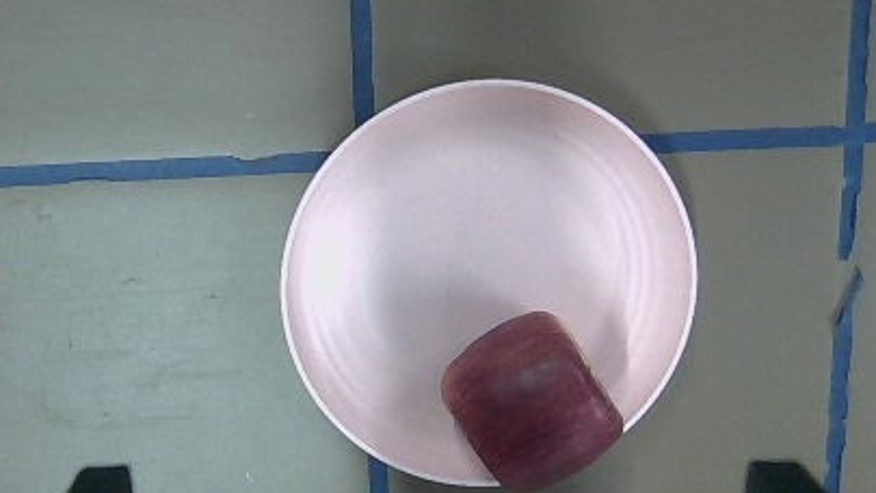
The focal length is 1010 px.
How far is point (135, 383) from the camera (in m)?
0.506
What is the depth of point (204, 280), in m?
0.496
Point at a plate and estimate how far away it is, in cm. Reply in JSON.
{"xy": [492, 202], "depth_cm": 48.9}
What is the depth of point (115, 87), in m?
0.475
